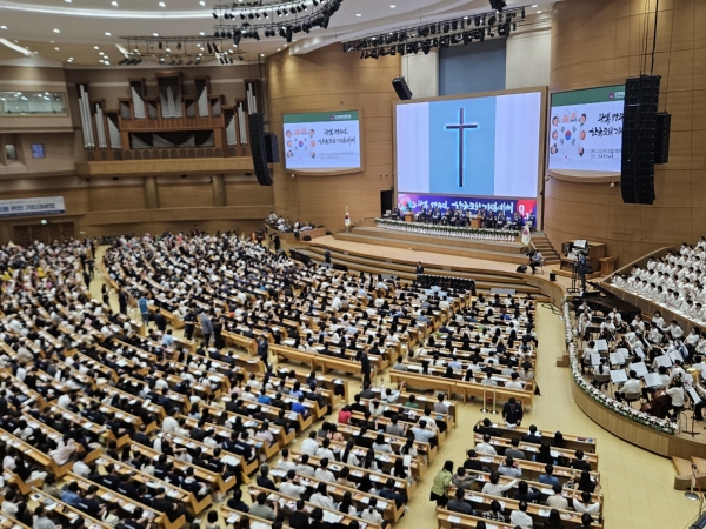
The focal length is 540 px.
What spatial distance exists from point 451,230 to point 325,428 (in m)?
15.8

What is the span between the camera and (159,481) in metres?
8.24

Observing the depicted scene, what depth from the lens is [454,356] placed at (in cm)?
1245

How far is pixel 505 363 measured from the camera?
11.8 metres

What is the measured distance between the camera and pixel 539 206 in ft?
76.0

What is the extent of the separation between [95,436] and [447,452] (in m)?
6.47

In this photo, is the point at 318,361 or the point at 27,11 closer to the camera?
the point at 318,361

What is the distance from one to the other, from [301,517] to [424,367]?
5.41 meters

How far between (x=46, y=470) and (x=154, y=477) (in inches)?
88.6

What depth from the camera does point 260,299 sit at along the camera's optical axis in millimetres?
18266

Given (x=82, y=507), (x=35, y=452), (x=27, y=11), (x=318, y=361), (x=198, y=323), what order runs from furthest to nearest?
1. (x=27, y=11)
2. (x=198, y=323)
3. (x=318, y=361)
4. (x=35, y=452)
5. (x=82, y=507)

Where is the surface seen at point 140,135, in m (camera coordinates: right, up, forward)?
(-12.81, 7.77, 32.31)

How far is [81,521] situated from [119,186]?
2918 centimetres

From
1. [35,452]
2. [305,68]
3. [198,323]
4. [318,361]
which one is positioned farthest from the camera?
[305,68]

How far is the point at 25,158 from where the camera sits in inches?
1177

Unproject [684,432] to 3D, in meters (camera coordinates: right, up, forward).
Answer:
(5.63, -2.85, 9.11)

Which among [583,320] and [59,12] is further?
[59,12]

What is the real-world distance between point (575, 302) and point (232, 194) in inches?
956

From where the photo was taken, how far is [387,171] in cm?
2839

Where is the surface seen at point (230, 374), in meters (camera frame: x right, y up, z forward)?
(-2.81, -2.52, 12.25)

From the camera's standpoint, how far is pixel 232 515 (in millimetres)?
7371

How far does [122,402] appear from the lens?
1089 cm

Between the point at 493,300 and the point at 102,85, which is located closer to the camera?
the point at 493,300
